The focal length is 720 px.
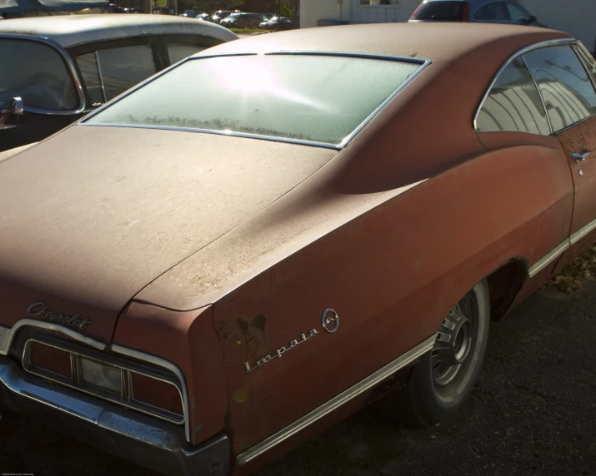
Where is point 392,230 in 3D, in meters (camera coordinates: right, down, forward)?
(0.30, -0.02, 2.26)

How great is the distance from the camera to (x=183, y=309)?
1.82m

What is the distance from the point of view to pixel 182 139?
9.27ft

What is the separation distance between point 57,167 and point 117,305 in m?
1.09

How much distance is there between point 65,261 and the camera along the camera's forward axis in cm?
209

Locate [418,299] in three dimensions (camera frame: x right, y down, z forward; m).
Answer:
(0.39, 0.20, 2.32)

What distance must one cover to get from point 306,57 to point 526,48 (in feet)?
3.46

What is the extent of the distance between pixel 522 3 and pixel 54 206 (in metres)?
19.8

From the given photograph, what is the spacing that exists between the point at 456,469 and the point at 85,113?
3627 millimetres

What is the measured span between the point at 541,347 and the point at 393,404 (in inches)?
45.4

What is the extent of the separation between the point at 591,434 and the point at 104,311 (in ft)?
6.37

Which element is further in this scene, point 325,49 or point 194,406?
point 325,49

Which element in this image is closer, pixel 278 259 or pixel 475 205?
pixel 278 259

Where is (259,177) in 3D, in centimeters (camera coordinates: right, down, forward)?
(-13, -20, 243)

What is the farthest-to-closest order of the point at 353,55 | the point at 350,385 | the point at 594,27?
the point at 594,27 → the point at 353,55 → the point at 350,385

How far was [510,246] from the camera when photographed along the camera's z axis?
2.81 m

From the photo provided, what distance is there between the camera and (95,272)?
2.02m

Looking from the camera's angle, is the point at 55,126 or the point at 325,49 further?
the point at 55,126

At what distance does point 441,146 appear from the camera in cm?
262

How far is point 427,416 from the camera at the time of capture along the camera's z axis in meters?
2.70

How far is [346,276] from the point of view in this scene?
2.10 m

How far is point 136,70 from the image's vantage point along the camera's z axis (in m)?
5.61

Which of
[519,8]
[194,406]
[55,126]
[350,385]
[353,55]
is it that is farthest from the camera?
[519,8]
